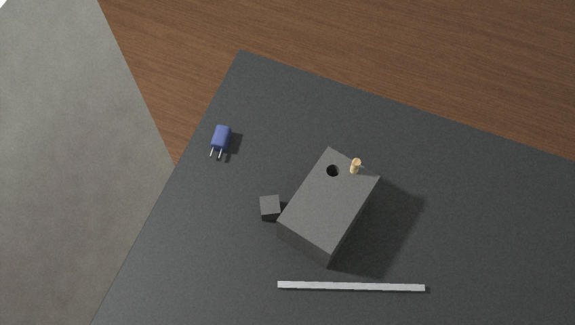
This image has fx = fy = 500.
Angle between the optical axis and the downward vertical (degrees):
25
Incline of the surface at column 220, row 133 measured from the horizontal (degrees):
2
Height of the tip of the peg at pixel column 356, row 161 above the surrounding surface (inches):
1.0
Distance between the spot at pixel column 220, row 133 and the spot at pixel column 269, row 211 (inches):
5.5
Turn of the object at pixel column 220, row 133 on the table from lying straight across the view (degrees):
76
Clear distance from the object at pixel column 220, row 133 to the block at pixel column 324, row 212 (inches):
5.2
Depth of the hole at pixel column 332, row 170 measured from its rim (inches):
1.3
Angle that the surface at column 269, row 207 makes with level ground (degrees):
0
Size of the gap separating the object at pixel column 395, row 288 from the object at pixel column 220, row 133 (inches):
7.7
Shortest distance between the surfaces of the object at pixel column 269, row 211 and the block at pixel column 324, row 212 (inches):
0.4
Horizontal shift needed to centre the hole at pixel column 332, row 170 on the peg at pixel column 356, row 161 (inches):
1.1
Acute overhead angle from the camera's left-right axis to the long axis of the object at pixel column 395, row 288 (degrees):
1
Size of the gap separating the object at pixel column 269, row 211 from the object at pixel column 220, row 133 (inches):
3.4
